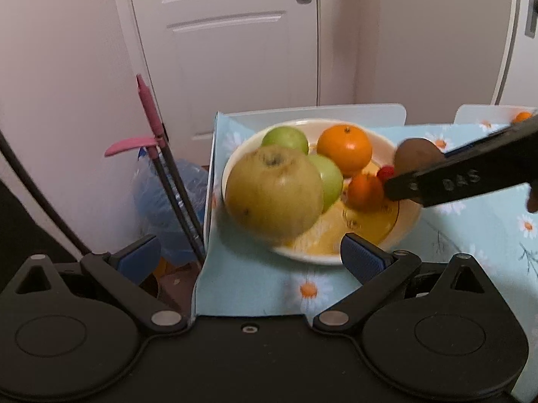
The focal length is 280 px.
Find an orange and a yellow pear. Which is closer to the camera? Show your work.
Orange: at (345, 144), depth ≈ 28.3 cm
Yellow pear: at (273, 193), depth ≈ 18.1 cm
Compare the depths: 18.1 < 28.3
Answer: yellow pear
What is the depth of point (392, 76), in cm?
88.9
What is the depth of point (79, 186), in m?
0.74
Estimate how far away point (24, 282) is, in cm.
6.5
